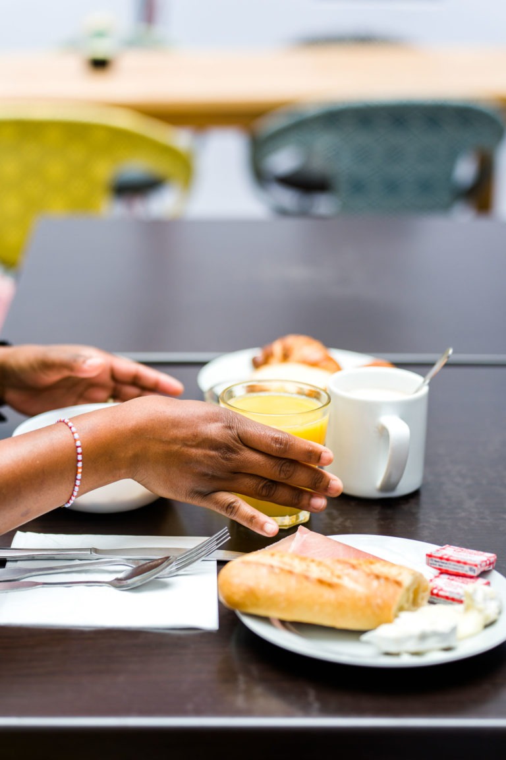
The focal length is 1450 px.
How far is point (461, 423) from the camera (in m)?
1.297
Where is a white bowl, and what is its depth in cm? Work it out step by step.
Position in the image: (103, 494)
Opposite edges: (44, 411), (129, 510)
Size in the image = √((129 − 44)² + (510 − 411)²) = 130 px
Real size ≈ 9.9 cm
Distance from the camera = focal length × real size ÷ size in the image = 1450 × 9.9 ÷ 130 = 110.4 cm
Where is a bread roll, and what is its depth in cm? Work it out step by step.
Position in the image: (321, 589)
Opposite edges: (218, 583), (427, 595)
Size in the image = √((427 − 218)² + (595 − 583)²) = 209 px
Real size ≈ 13.6 cm
Distance from the camera = focal length × real size ÷ size in the image = 1450 × 13.6 ÷ 209 = 94.4 cm
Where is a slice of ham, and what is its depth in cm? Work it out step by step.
Position in the image: (318, 546)
Opposite edges: (261, 549), (377, 557)
Size in the image = √((377 − 261)² + (557 − 549)²) = 116 px
Real size ≈ 8.1 cm
Distance from the camera = focal length × real size ÷ size in the image = 1450 × 8.1 ÷ 116 = 101.2 cm
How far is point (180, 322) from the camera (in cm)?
153.8
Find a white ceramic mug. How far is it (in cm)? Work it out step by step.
Position in the image: (377, 431)
Opposite edges: (374, 367), (380, 498)
Size in the image = √((380 − 374)² + (498 − 367)²) = 131 px
Real size ≈ 10.2 cm
Distance from the camera = focal length × real size ÷ size in the image = 1450 × 10.2 ÷ 131 = 112.9 cm
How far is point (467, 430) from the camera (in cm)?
128.3
